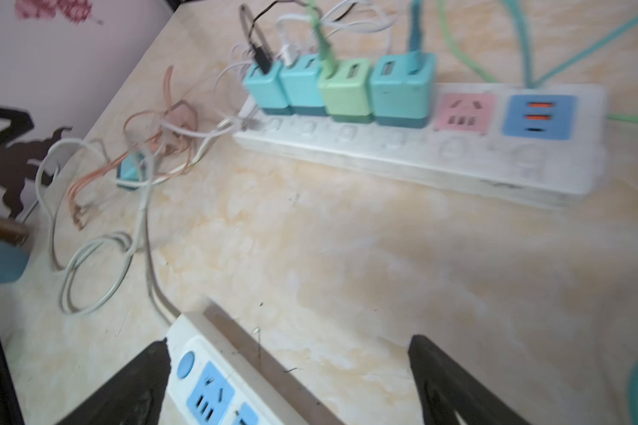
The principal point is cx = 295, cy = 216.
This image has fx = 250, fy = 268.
What is the 3D position of the vacant pink socket relative to the camera, given as x, y, z in cm with axes x right, y down, z forward?

[13.5, -7.0, 18.7]

What are the coordinates, in cm, of the power strip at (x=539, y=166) in a camera-centered frame with axes x right, y down, z forward?

[15.9, -2.5, 15.6]

